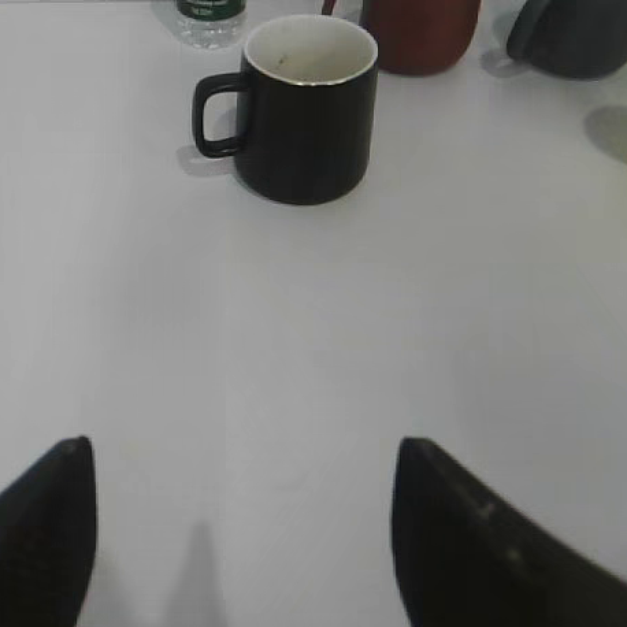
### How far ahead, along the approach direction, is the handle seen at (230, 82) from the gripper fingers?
32.4 centimetres

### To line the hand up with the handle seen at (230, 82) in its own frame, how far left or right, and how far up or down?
0.2 centimetres left, 5.5 centimetres up

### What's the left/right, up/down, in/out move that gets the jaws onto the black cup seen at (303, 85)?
3.8 centimetres right, 5.5 centimetres up, 29.6 centimetres forward

